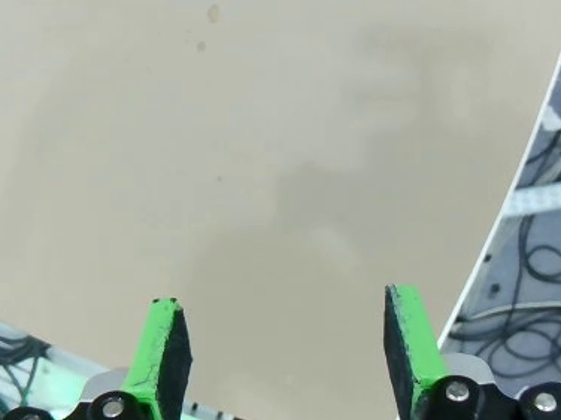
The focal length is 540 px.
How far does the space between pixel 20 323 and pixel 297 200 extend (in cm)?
25.8

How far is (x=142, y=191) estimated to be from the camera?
0.369 m

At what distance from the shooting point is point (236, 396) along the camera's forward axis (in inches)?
16.06

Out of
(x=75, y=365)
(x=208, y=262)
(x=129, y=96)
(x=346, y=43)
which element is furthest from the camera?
(x=75, y=365)

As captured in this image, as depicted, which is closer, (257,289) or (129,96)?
(129,96)

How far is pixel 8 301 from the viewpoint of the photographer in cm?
40.8

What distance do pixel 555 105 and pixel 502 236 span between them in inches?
13.86

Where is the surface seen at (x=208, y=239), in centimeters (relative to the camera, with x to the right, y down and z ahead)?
(-5.0, 2.0, 37.3)

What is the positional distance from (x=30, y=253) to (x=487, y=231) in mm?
340

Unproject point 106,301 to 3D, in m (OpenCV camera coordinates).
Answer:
(-0.133, 0.071, 0.397)

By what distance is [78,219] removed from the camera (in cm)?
38.0

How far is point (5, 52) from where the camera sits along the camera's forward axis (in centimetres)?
35.2

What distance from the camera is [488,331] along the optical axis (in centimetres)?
134.1

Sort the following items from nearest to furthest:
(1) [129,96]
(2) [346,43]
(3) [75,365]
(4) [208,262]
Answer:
(2) [346,43], (1) [129,96], (4) [208,262], (3) [75,365]

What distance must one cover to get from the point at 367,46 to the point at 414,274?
0.157 meters

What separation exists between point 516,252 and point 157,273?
1.129 metres

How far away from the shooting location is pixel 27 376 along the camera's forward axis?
58.9cm

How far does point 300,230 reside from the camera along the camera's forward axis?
36.5cm

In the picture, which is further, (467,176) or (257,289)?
(257,289)

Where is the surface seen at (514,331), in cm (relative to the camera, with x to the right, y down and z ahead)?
(62.4, 32.8, 133.5)

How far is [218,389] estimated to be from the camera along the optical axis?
0.408 m

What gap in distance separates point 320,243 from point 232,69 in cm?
13.0
